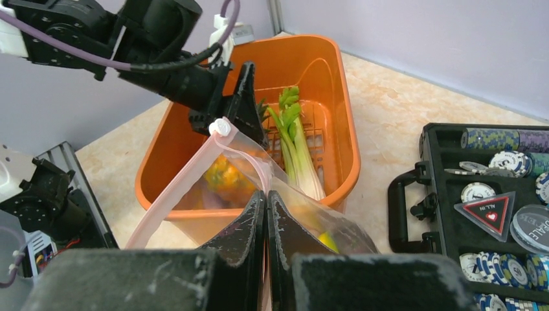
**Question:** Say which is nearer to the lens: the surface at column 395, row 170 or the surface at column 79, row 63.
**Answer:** I'd say the surface at column 79, row 63.

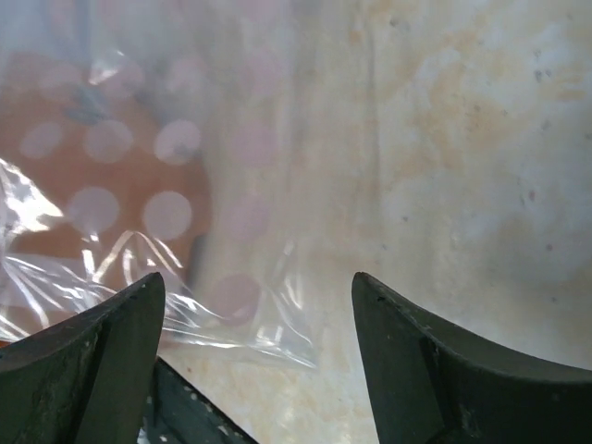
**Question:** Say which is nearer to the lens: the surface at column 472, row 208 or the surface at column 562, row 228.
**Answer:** I'd say the surface at column 562, row 228.

